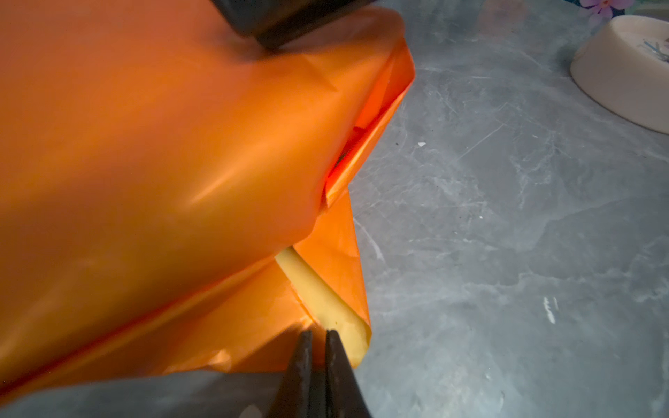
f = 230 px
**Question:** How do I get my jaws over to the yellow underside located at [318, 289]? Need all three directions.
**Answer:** left 0 mm; up 16 mm; forward 14 mm

